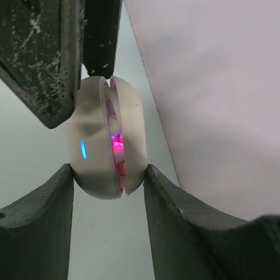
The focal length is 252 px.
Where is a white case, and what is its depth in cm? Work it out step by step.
Position in the image: (97, 146)
Edge pixels: (99, 76), (111, 199)
Size in the image = sqrt((111 - 99)^2 + (199 - 76)^2) = 124 px
Actual size ≈ 6.4 cm
Distance from the camera = focal length * actual size / size in the image = 252 * 6.4 / 124 = 13.0 cm
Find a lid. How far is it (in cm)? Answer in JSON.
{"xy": [134, 128], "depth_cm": 12.4}
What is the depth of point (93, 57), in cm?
14.4
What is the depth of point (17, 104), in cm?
41.4
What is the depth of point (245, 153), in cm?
47.7
